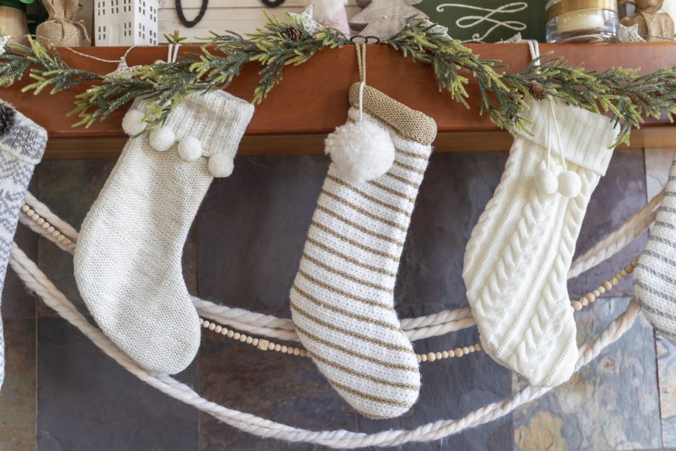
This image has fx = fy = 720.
Give me a length estimate for the stocking cuff located at (208, 120). Use a full sentence.
Answer: In real life, the stocking cuff located at (208, 120) is about 17.9 centimetres long.
Give me a length estimate for the white knit stocking located at (364, 271). Use a full sentence.
Answer: In real life, the white knit stocking located at (364, 271) is about 47.2 centimetres long.
I'm wondering whether the white pom pom located at (361, 150) is less wide than 18 centimetres.
Answer: Yes
I'd like the distance from the camera to the white pom pom located at (361, 150). Use a full sentence.
Answer: In camera coordinates, the white pom pom located at (361, 150) has a depth of 105.5 centimetres.
What's the spatial distance between the white knit stocking located at (364, 271) and the stocking cuff located at (208, 120)? Use a full sentence.
Answer: The segment joining the white knit stocking located at (364, 271) and the stocking cuff located at (208, 120) has a length of 33.1 centimetres.
